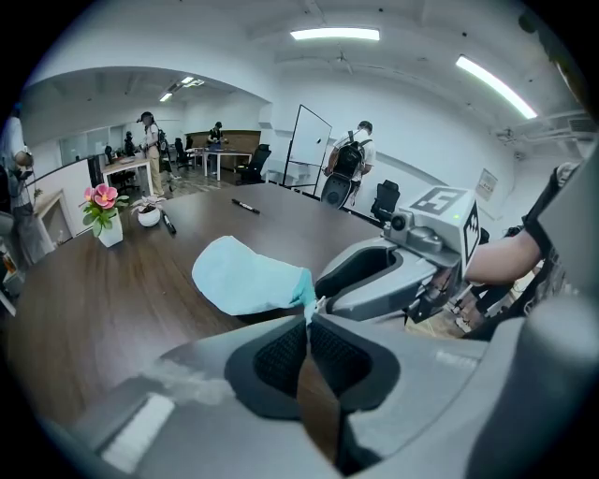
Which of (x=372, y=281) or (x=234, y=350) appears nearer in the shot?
(x=234, y=350)

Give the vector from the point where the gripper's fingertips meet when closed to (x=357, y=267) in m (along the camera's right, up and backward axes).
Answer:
(0.054, 0.028, -0.043)

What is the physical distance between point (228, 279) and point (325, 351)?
17.0cm

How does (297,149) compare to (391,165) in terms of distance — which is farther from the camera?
(391,165)

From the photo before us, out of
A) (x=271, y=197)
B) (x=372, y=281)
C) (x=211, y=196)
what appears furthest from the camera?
(x=271, y=197)

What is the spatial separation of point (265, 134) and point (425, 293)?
13.133 ft

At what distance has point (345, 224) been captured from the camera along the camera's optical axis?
1.803ft

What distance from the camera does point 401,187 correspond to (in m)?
2.266

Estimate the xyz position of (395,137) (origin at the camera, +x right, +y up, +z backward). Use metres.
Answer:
(1.676, 1.950, -1.946)

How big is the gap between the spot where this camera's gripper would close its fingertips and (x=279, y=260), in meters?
0.195

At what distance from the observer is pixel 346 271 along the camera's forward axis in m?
0.149

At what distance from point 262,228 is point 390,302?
35.1 cm

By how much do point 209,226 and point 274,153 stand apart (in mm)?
3340

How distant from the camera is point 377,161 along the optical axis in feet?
7.532

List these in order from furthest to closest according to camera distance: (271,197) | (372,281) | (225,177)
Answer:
(225,177)
(271,197)
(372,281)

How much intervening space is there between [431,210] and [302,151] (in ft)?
8.132

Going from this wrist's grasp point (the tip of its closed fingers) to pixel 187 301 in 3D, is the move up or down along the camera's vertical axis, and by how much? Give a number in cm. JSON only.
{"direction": "down", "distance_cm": 3.4}

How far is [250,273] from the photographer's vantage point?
21.3 cm

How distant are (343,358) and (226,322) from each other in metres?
0.169

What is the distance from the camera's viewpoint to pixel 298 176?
2.619 m

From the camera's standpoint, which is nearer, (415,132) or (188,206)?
(188,206)

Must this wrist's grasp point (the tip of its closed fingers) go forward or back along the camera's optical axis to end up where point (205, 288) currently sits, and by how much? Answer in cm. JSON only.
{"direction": "forward", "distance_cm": 7.0}

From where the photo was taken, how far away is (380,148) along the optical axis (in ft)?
7.075

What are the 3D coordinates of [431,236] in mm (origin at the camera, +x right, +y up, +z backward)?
(128, 8, -113)

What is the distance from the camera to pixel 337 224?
0.534 metres

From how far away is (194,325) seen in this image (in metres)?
0.148

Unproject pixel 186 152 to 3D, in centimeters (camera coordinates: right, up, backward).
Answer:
(-374.3, 293.9, -328.4)
